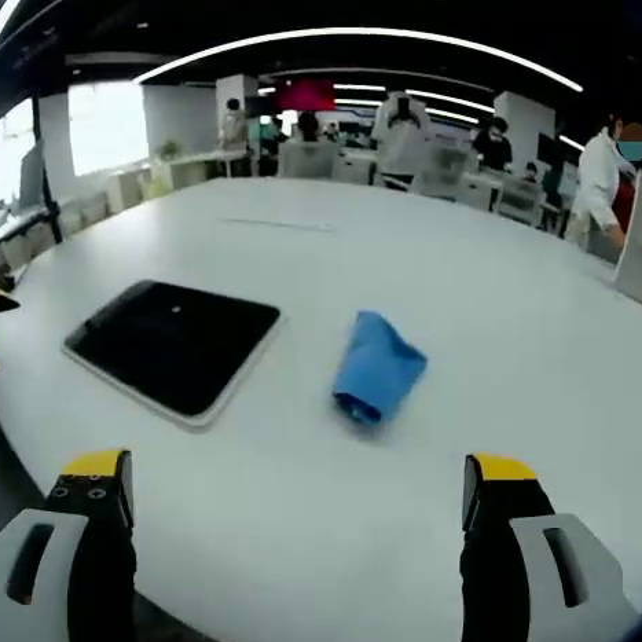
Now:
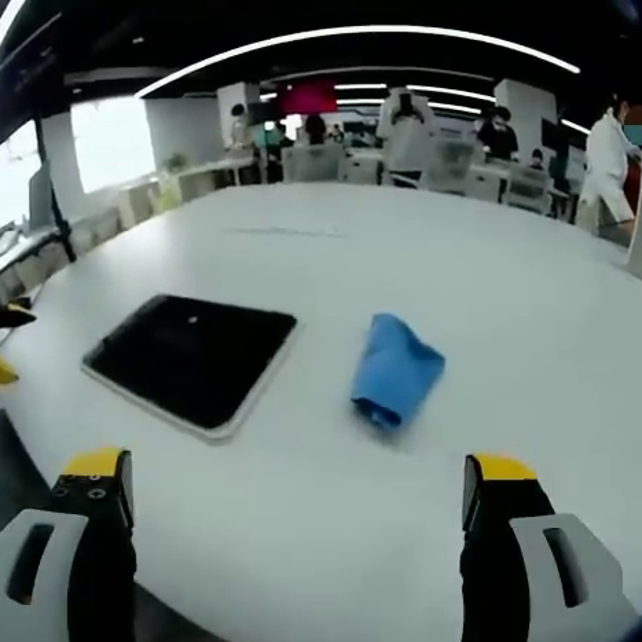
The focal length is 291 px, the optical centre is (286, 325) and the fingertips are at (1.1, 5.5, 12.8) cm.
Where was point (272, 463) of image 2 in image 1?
[253, 454]
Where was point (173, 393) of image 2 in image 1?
[155, 380]
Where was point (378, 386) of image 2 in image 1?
[360, 382]
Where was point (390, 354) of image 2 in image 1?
[373, 350]
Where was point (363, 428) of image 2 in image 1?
[344, 423]
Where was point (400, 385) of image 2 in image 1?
[382, 382]
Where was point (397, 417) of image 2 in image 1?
[378, 413]
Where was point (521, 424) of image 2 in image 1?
[505, 426]
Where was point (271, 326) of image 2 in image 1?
[255, 317]
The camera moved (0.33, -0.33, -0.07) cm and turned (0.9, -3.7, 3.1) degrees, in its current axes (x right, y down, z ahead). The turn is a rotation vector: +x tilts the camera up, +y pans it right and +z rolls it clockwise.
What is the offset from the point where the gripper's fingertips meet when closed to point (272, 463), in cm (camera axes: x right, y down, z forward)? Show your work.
Match in image 1: (253, 454)
Lens distortion: small
With the camera's turn undone = (253, 454) rotated by (-0.9, 3.7, -3.1) degrees = (279, 460)
Disparity in x = 279 - 272 = 7 px, too small to triangulate
Depth ≈ 18.6 cm
Right of the camera ≈ -0.9 cm
Down from the camera ≈ 9.6 cm
Offset = (right, down, depth) - fingertips = (-0.9, 9.6, 18.6) - (1.1, 5.5, 12.8) = (-2.0, 4.1, 5.8) cm
Between the fingers? no
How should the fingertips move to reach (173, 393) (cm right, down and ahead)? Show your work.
Match in image 1: (155, 380)
Lens distortion: small
With the camera's turn undone = (155, 380) rotated by (-0.9, 3.7, -3.1) degrees = (180, 390)
Disparity in x = 180 - 173 = 7 px, too small to triangulate
Depth ≈ 24.0 cm
Right of the camera ≈ -10.0 cm
Down from the camera ≈ 6.1 cm
Offset = (right, down, depth) - fingertips = (-10.0, 6.1, 24.0) - (1.1, 5.5, 12.8) = (-11.1, 0.6, 11.2) cm
Between the fingers? no
